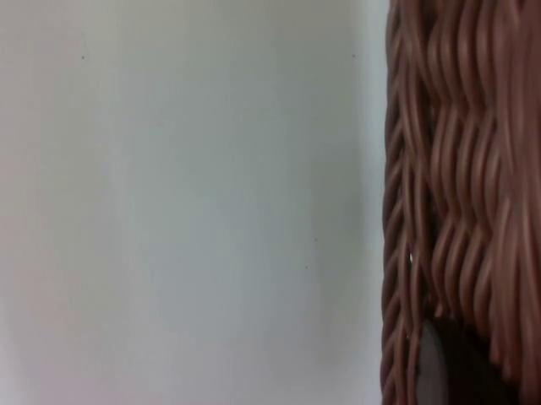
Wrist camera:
Input: Guess how far the surface at <2, 28> is from the lens. Report lengths in mm. Format: JSON
Output: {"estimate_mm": 216}
Input: what is distance of the surface at <333, 152> to the camera
Report lengths in mm. Format: JSON
Output: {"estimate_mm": 312}
Input: What's the distance to the surface at <129, 21> from the camera position (mm)? Format: JSON
Output: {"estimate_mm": 242}
Input: How much farther into the scene does the surface at <194, 161> lie than the surface at <422, 387> (mm)? Format: JSON
Output: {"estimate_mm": 154}
Input: Estimate the camera's range to the surface at <208, 218>. Report lengths in mm. Format: JSON
Output: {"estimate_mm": 275}
Input: how far away is the surface at <313, 120> from the camera in this shot
Report lengths in mm. Format: JSON
Output: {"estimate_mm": 302}
